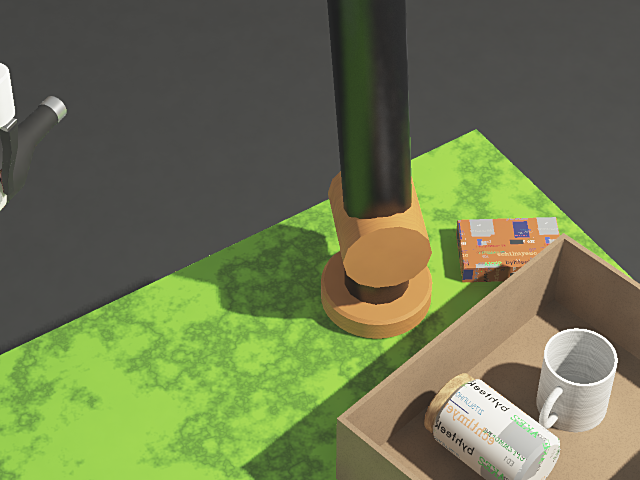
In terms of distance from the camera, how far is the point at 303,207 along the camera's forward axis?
317.3cm

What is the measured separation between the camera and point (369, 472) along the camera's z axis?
177.9 centimetres

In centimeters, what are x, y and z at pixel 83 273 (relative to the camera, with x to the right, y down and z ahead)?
(-45.9, 6.5, 305.5)

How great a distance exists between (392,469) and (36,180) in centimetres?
167.4

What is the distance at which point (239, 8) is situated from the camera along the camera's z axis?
3.594 m

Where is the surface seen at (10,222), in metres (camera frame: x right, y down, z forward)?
(-0.618, -0.035, 3.145)

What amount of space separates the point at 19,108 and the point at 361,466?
1809mm

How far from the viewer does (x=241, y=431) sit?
6.231 ft

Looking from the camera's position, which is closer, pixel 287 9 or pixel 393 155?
pixel 393 155

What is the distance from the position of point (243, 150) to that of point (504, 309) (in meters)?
1.431

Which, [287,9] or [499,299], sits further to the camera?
[287,9]

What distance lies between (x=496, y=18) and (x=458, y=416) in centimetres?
190.9

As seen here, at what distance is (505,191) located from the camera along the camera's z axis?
217.0cm

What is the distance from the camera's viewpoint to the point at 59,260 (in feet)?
10.096

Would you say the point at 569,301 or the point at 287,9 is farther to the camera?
the point at 287,9

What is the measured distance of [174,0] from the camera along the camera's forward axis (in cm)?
361.3

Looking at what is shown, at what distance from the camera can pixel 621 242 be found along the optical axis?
3.110m
